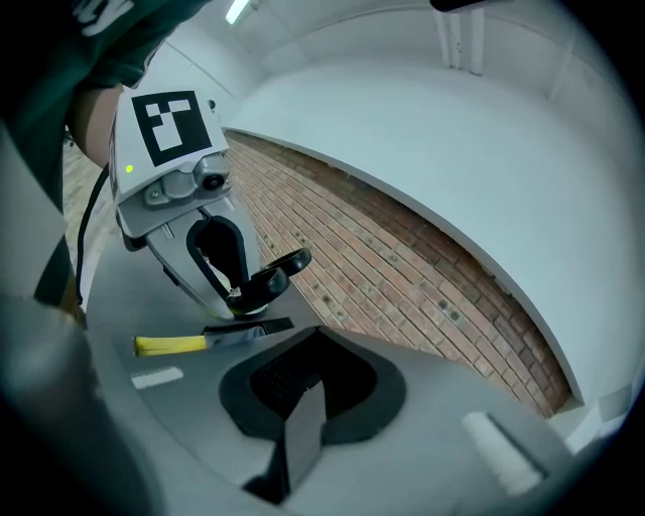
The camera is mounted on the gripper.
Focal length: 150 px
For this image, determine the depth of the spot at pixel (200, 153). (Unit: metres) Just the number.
0.084

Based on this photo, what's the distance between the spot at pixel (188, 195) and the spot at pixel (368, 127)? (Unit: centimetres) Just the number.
98.3

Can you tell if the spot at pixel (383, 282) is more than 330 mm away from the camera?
Yes

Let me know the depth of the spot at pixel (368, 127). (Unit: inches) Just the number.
27.7

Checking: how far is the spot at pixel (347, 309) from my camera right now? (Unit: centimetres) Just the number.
70.9

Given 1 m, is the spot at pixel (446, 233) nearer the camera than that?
Yes

